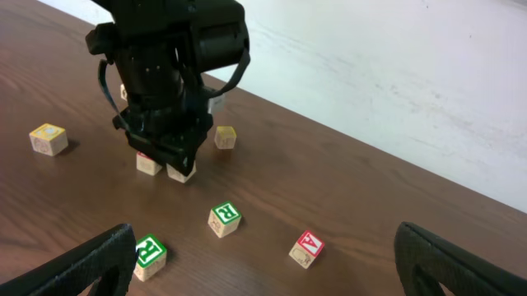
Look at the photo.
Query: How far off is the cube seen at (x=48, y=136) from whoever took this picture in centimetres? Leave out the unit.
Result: 36.1
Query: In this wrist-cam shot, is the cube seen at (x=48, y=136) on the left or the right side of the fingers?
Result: left
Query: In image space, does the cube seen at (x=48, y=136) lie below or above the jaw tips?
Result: above
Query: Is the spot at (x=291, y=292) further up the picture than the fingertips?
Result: no
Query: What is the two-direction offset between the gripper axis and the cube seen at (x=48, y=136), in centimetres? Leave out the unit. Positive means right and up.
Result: (-29.3, -6.7)
